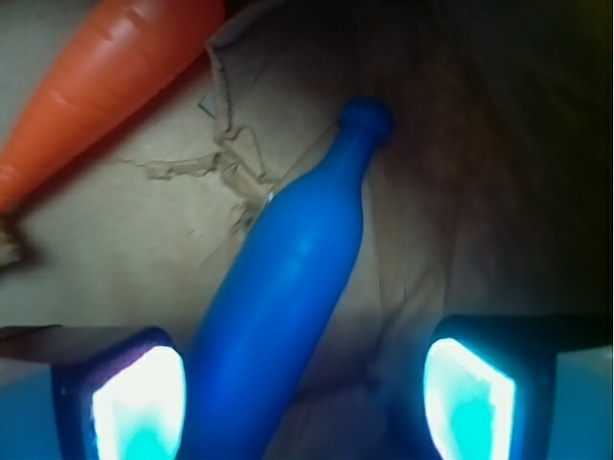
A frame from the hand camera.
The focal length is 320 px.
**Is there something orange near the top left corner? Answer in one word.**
Yes

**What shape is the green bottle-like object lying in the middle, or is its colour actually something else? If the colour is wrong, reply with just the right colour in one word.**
Blue

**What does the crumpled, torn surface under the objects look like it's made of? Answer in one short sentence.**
It looks like brown paper or cardboard.

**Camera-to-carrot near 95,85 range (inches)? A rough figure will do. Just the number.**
3

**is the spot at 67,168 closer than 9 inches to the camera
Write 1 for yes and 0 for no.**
1

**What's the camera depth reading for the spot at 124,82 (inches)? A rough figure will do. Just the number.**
3

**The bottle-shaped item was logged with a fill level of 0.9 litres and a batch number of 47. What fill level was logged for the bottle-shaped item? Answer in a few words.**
0.9 litres

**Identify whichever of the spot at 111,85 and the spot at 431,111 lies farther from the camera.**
spot at 431,111

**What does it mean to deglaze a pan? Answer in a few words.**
Loosening browned bits with liquid

